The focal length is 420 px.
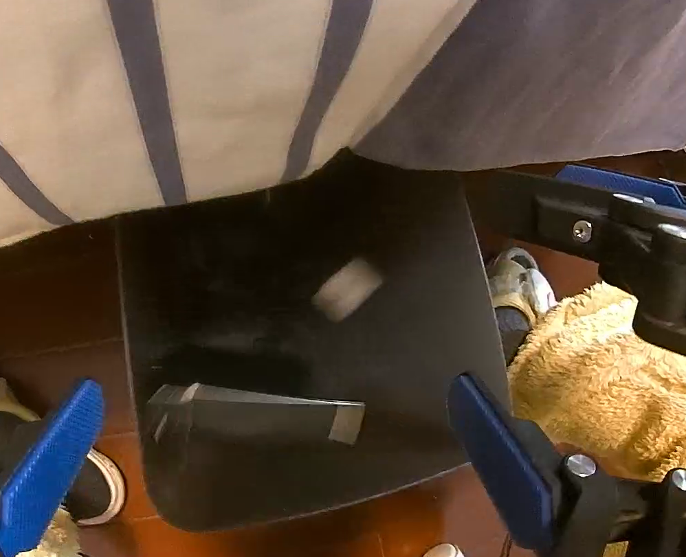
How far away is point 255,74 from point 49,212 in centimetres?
9.5

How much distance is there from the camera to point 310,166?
178mm

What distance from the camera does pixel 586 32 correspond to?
0.120 meters

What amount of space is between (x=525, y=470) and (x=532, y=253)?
505 millimetres

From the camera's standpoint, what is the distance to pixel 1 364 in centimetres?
31.0

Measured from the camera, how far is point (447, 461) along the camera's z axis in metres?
0.205

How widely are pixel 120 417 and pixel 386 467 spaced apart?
27.7cm

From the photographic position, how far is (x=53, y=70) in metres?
0.072

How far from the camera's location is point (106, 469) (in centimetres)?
31.9

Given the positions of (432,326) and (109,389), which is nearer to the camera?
(432,326)

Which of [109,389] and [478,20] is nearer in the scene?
[478,20]

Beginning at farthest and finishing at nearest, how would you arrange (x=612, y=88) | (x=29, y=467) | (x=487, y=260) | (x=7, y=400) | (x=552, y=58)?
(x=487, y=260) > (x=7, y=400) > (x=612, y=88) > (x=552, y=58) > (x=29, y=467)

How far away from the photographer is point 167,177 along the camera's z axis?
0.140 m

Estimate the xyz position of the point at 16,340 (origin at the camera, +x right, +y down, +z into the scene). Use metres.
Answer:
(-0.314, 0.066, 0.321)

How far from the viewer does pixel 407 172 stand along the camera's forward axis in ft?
0.761

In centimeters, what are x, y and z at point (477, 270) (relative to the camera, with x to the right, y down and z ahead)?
(7.8, -0.4, 23.7)

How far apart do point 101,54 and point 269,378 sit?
15.0 centimetres

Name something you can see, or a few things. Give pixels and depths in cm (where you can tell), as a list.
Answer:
- black trash bin (471,366)
- black box (251,421): 18.0 cm
